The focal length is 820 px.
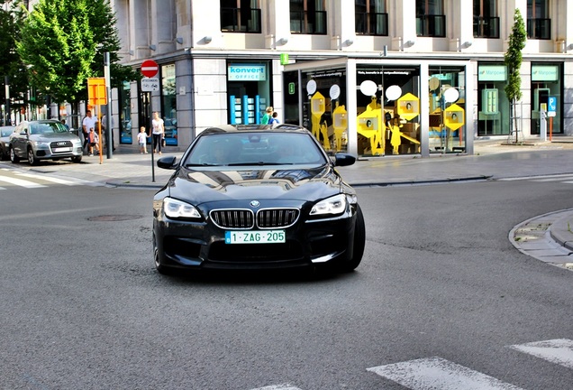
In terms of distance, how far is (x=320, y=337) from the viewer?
5.69 meters

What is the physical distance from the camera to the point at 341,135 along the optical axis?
25750 millimetres

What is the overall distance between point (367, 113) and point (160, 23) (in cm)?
1447

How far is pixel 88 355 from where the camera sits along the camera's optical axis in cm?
529

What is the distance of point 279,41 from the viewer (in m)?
35.0

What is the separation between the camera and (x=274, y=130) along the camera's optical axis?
9.25 meters

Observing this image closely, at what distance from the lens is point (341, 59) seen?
2545cm

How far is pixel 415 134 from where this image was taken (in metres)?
26.6

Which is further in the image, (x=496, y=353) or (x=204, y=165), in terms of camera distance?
(x=204, y=165)

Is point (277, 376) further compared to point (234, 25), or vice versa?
point (234, 25)

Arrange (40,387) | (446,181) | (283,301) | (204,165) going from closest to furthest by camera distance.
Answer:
(40,387) < (283,301) < (204,165) < (446,181)

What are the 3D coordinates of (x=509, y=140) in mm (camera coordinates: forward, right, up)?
(37031, 10099, 2469)

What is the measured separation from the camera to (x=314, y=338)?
5.66 meters

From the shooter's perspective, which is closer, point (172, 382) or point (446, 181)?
point (172, 382)

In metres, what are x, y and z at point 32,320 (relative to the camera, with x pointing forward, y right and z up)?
(6.25, -1.94, -0.96)

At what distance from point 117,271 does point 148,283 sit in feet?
2.76

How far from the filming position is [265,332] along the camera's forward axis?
5.83m

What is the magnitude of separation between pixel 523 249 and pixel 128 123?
33722 millimetres

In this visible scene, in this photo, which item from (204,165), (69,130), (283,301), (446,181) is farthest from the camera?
(69,130)

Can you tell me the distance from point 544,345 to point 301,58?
31015 millimetres

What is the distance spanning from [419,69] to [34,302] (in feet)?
68.1

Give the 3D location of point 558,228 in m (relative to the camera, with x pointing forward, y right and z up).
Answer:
(10.63, 3.53, -0.44)

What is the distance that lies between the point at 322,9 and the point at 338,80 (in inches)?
458
